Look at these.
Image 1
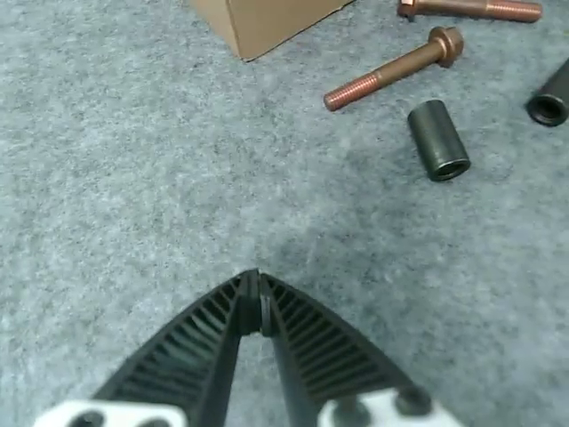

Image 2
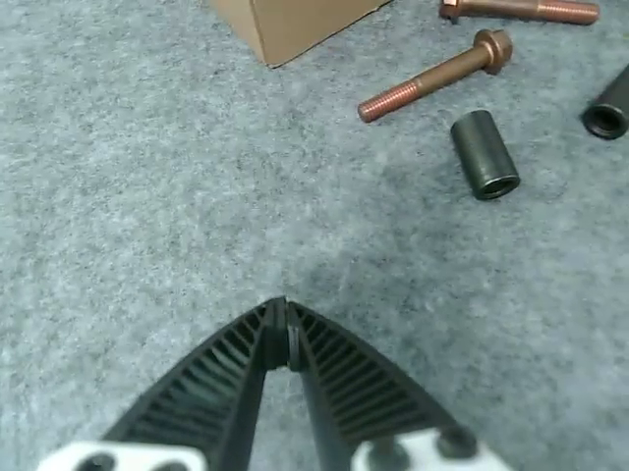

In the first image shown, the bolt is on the right.
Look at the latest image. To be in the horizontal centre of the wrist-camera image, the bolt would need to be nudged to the left.
